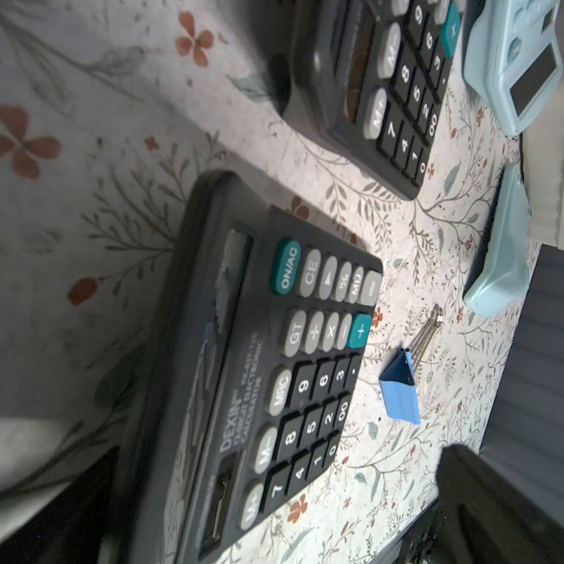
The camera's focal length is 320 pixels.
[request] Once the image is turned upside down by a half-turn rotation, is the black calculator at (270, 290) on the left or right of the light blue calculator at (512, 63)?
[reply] Right
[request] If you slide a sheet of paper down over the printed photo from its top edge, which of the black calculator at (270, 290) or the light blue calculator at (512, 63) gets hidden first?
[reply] The light blue calculator
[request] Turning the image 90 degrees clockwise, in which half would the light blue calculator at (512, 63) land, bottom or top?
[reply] Bottom
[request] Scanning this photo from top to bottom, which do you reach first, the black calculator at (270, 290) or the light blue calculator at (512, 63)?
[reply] The light blue calculator
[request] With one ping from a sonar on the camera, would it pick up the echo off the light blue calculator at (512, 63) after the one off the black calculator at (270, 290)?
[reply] Yes
